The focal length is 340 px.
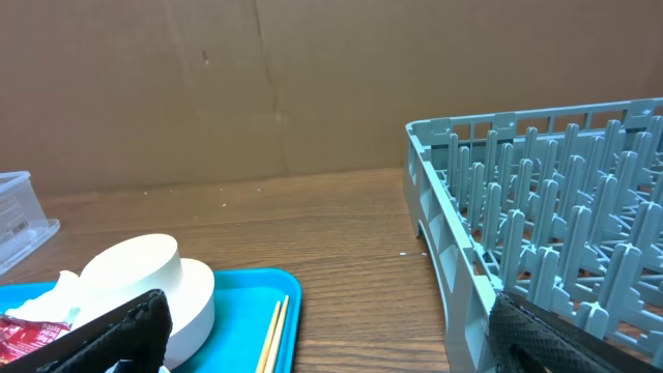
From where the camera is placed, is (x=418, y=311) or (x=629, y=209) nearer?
(x=418, y=311)

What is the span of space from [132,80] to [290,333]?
52.5 centimetres

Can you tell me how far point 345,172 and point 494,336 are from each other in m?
0.548

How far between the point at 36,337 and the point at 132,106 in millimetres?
414

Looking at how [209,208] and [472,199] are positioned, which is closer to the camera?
[472,199]

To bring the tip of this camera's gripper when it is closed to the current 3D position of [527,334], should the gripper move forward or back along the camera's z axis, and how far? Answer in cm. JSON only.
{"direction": "back", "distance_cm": 1.7}

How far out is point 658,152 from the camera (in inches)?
19.10

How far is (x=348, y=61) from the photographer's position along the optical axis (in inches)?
21.80

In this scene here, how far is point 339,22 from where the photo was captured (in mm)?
528

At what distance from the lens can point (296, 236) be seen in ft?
1.530

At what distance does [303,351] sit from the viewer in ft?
0.984

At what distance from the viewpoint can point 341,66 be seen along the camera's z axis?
1.829 ft

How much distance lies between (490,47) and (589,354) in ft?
1.895

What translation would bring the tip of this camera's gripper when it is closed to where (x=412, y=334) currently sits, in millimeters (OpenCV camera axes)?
(77, 100, 209)

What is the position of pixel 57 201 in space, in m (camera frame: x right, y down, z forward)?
(-0.553, 0.033, 0.678)

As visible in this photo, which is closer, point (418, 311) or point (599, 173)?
point (418, 311)

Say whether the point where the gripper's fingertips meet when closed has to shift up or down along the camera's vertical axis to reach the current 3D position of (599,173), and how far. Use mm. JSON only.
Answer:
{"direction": "up", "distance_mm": 50}

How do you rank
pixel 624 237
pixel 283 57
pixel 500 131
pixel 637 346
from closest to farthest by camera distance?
pixel 637 346, pixel 624 237, pixel 500 131, pixel 283 57

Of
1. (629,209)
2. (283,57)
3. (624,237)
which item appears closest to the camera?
(624,237)

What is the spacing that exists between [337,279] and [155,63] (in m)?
0.475

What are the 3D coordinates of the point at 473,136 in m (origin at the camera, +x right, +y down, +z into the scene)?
(0.218, -0.073, 0.502)

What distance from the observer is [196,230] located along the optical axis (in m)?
0.513

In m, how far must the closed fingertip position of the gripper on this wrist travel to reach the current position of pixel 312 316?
0.260

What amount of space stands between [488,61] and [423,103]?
4.70 inches

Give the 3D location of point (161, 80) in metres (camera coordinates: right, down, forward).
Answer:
(-0.291, -0.182, 0.580)

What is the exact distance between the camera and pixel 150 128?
0.622 metres

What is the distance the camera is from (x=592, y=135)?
0.445 m
